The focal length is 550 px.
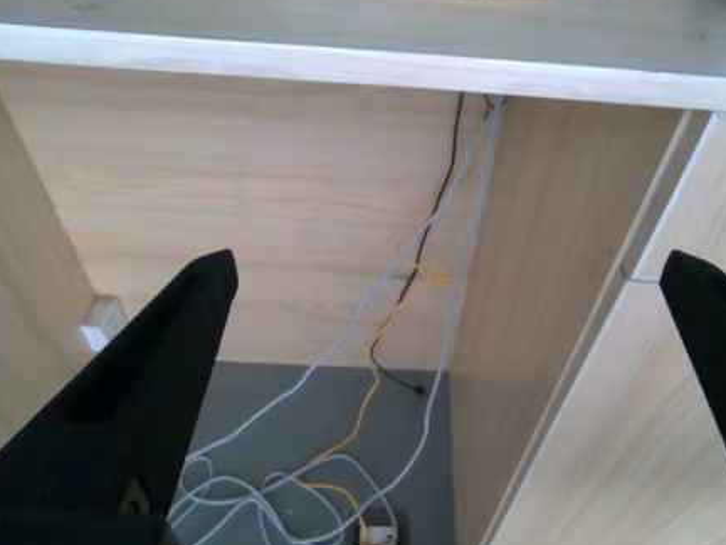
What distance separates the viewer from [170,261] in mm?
1136

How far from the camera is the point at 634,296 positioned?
37.7 cm

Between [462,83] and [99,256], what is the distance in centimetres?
103.4

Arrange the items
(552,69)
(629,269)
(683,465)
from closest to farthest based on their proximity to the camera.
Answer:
(552,69) → (629,269) → (683,465)

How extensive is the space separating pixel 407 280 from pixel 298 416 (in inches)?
15.79

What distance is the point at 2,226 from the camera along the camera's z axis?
927mm

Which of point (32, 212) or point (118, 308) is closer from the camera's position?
point (32, 212)

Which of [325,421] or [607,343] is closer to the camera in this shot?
[607,343]

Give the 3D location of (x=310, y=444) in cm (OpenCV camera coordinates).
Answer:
(-10.8, 36.9, 118.9)

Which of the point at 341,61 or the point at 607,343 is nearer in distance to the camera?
the point at 341,61

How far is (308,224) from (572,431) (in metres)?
0.644

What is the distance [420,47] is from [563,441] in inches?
16.27

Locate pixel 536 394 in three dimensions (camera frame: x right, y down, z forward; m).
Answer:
(0.178, 0.124, 0.546)

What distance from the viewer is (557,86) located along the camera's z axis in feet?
0.890

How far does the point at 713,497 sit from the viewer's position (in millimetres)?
604

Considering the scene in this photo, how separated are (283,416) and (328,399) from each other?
0.105m

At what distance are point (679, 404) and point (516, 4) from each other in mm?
368

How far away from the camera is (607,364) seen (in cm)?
43.5

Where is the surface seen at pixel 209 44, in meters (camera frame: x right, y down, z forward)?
(-0.072, -0.108, 0.276)

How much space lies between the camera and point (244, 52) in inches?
10.85

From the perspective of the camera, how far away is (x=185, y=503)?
1128mm

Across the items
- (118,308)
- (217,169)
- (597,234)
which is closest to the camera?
(597,234)

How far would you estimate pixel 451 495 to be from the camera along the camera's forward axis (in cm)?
110.2
